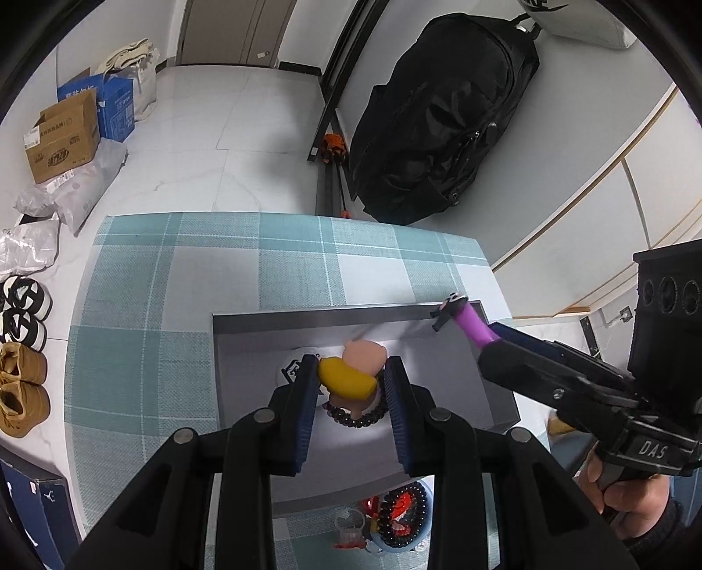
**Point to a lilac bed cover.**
not visible

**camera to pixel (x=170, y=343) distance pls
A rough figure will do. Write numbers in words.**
six inches

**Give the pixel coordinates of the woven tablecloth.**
(x=154, y=307)

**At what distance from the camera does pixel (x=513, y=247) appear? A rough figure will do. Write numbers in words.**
fourteen inches

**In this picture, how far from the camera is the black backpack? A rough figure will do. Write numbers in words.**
thirteen inches

